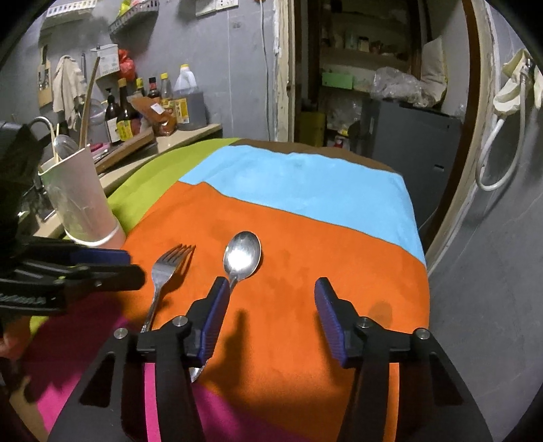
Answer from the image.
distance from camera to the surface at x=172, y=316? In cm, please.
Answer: 14.6 cm.
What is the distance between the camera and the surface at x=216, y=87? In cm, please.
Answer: 60.3 cm.
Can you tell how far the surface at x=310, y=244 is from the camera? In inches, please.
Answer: 7.9 in.
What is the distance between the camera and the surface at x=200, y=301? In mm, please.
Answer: 93 mm.
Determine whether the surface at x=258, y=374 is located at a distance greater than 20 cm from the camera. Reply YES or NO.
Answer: NO.
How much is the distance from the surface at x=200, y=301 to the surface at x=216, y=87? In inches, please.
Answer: 29.6 in.
